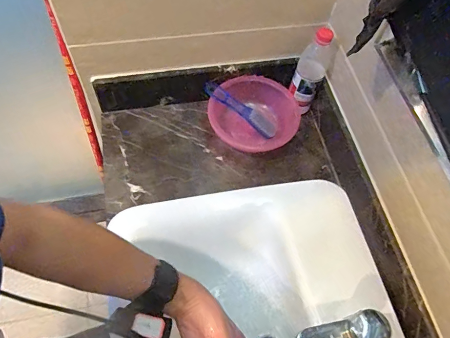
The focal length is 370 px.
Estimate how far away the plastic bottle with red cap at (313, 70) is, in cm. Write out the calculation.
Edge pixels: (332, 30), (300, 113)
Actual span ≈ 19.1 cm
Apparent span = √((332 − 300)² + (113 − 30)²) = 89 px
Depth = focal length × actual span / apparent span = 370 × 19.1 / 89 = 79.4 cm
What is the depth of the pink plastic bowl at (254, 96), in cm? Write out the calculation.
Edge pixels: (207, 113), (300, 113)
Actual span ≈ 20.9 cm
Apparent span = 300 − 207 = 93 px
Depth = focal length × actual span / apparent span = 370 × 20.9 / 93 = 83.2 cm
